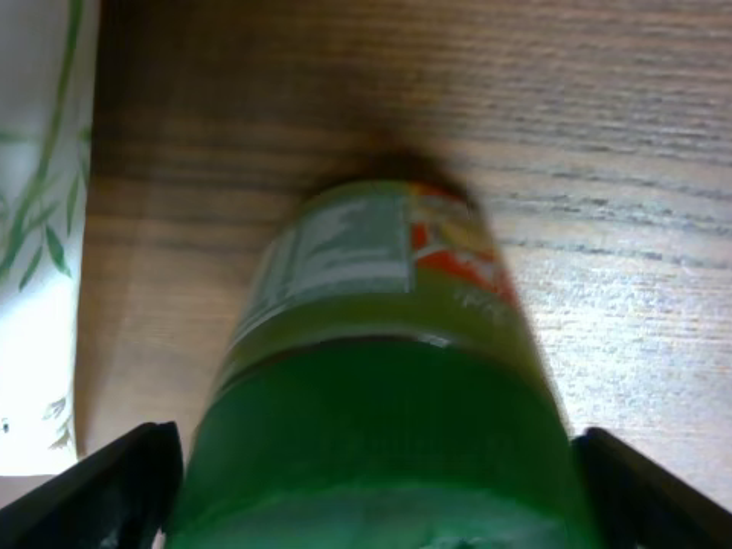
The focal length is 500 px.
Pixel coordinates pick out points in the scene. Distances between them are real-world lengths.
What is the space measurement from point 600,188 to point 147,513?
4.69 inches

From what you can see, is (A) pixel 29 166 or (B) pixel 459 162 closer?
(A) pixel 29 166

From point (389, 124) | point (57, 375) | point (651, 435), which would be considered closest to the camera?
point (389, 124)

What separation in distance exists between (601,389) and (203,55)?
0.505 feet

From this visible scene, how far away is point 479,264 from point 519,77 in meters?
0.045

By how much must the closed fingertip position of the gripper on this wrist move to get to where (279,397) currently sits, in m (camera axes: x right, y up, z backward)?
(-0.012, 0.017, 0.026)

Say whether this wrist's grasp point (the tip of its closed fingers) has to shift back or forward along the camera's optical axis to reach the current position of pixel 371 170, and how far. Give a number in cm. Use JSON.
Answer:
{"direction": "forward", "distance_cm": 2.7}

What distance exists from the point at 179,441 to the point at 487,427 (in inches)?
2.11

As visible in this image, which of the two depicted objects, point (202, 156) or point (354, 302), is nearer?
point (354, 302)

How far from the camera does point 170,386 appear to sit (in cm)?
16.9

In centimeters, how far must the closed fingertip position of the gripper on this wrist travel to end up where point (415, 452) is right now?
3.8

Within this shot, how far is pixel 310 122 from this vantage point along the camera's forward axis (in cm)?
11.6

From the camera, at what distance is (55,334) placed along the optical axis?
0.128 m

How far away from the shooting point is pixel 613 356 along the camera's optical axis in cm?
15.6

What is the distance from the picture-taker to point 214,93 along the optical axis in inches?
4.44

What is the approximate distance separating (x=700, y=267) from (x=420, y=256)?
0.095 metres

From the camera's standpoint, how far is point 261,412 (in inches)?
2.70

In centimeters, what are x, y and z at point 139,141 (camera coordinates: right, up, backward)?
(-5.5, 3.3, -12.0)

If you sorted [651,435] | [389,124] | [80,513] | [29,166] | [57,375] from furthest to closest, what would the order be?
[651,435] → [57,375] → [389,124] → [29,166] → [80,513]

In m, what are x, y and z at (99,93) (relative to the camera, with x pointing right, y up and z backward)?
(-0.062, 0.042, -0.113)

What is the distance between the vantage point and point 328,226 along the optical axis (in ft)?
0.336

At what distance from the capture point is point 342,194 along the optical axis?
0.384 feet

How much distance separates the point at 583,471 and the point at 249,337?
0.060 meters

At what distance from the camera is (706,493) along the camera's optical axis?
0.195 m

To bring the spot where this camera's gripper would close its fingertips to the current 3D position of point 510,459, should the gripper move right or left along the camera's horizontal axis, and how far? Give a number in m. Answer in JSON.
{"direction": "right", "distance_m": 0.019}

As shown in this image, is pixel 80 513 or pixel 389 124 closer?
pixel 80 513

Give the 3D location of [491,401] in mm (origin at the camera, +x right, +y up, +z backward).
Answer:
(18, -18, -69)
